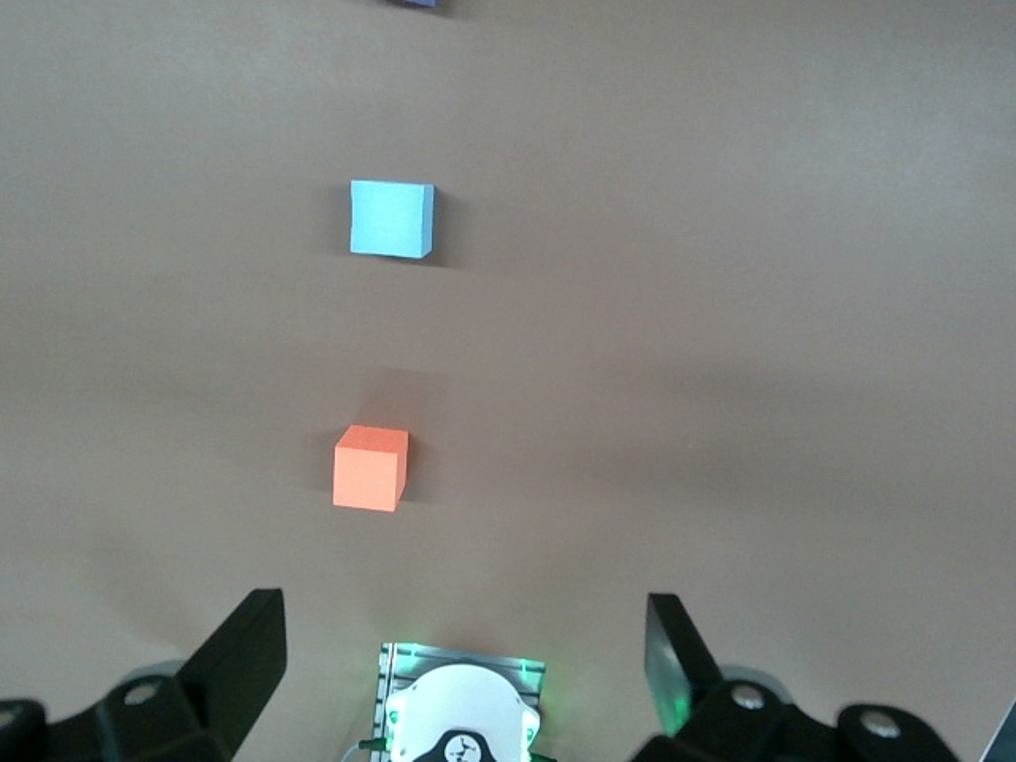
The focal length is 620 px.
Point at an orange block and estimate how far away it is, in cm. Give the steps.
Position in the image: (370, 467)
Opposite edges: (365, 508), (374, 427)
Apparent span = √((374 - 365)² + (508 - 427)²) = 81 px
True span ≈ 8.1 cm
Distance = focal length · true span / apparent span = 620 · 8.1 / 81 = 62.0 cm
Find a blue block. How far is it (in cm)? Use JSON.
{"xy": [391, 218], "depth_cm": 51.3}
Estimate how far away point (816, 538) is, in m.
0.671
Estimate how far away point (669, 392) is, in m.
0.622
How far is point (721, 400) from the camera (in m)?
0.624
